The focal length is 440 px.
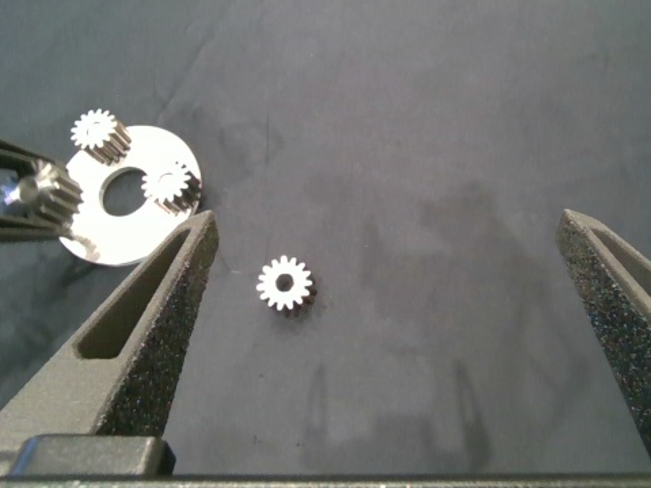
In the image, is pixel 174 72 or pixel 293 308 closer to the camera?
pixel 293 308

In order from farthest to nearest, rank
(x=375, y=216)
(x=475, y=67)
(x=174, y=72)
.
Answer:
(x=174, y=72), (x=475, y=67), (x=375, y=216)

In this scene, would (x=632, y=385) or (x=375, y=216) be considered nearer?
(x=632, y=385)

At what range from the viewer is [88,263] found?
1.298 ft

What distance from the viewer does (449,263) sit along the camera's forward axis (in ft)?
1.155

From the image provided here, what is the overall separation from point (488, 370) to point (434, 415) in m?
0.052

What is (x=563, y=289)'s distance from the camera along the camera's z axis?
0.333 metres

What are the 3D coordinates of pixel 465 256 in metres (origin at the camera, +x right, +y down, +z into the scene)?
(0.114, 0.010, 0.353)

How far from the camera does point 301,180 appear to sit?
0.396 meters

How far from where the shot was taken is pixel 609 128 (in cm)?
37.4

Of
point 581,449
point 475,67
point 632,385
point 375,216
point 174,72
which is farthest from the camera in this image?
point 174,72

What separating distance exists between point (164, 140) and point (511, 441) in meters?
0.386

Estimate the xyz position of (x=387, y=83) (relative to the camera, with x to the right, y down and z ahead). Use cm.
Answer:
(6.0, -15.4, 42.0)

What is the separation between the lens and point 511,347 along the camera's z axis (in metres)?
0.324

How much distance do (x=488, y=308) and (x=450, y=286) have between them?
1.30 inches

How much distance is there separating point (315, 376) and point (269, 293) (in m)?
0.072

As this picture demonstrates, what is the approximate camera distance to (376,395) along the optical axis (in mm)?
326

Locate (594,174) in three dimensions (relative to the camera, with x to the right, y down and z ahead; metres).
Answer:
(0.229, -0.059, 0.362)

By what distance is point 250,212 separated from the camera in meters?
0.392

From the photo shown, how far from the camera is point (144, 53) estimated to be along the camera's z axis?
47.3cm

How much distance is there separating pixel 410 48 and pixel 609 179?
0.726 ft

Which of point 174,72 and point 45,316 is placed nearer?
point 45,316

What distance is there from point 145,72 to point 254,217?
0.211 meters
